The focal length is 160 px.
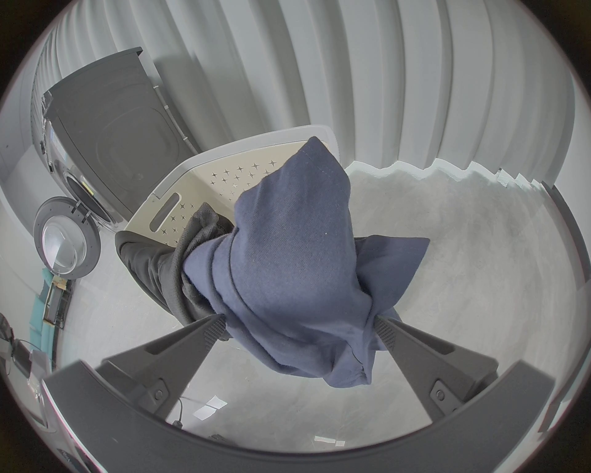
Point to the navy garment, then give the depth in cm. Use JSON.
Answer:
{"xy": [296, 259], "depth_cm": 7.9}

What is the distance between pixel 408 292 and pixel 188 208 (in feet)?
2.015

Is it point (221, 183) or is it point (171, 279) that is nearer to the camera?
point (171, 279)

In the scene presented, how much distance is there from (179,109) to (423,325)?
114.9cm

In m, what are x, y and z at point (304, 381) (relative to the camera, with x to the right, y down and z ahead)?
(0.019, 0.342, 0.296)

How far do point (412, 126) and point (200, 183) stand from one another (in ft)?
2.605

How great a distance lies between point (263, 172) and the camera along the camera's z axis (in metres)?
0.325

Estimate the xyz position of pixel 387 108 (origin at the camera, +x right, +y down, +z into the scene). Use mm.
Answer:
(334, -468, 442)

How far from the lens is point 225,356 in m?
0.367

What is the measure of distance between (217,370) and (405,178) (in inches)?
39.33

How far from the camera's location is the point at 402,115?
472 mm

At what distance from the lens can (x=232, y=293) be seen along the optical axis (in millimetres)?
82

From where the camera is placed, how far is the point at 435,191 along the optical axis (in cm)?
52.3

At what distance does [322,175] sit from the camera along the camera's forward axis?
0.092m

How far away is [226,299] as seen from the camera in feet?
0.282

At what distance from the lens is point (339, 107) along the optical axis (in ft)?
1.600

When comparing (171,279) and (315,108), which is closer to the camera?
(171,279)

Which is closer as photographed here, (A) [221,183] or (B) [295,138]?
(B) [295,138]
